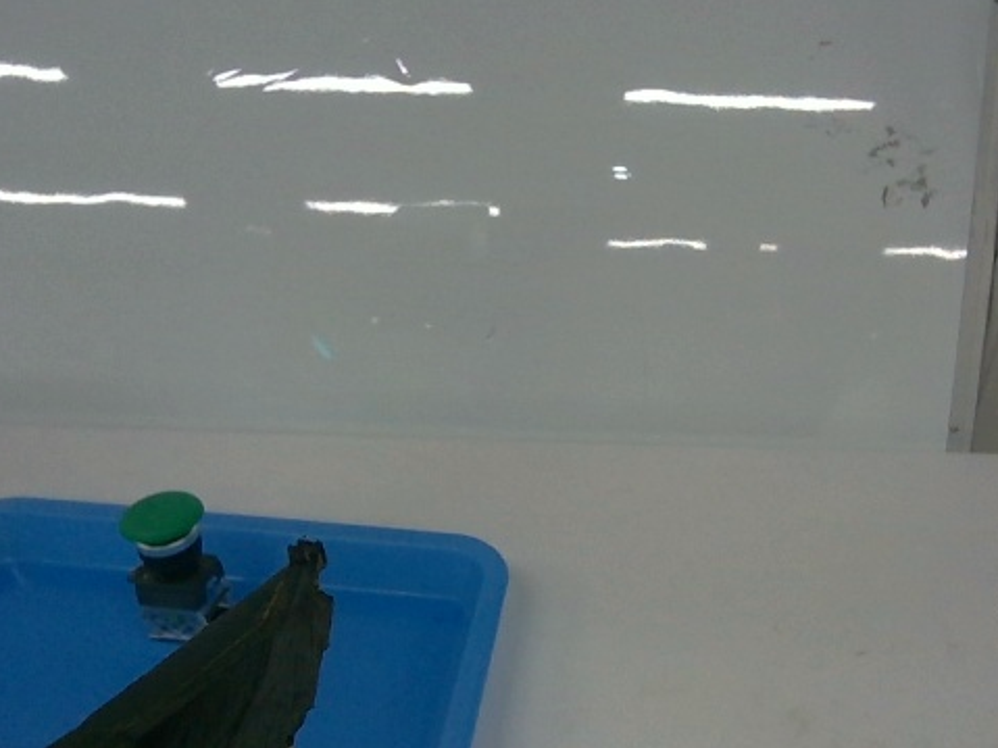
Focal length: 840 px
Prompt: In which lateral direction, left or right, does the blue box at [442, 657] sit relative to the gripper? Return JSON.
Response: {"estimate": "left"}

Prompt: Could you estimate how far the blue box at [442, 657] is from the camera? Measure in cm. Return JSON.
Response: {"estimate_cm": 43.1}

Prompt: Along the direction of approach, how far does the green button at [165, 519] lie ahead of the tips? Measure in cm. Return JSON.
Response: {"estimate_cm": 23.7}

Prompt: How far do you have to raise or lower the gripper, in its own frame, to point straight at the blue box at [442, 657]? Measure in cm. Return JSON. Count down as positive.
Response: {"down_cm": 25.8}

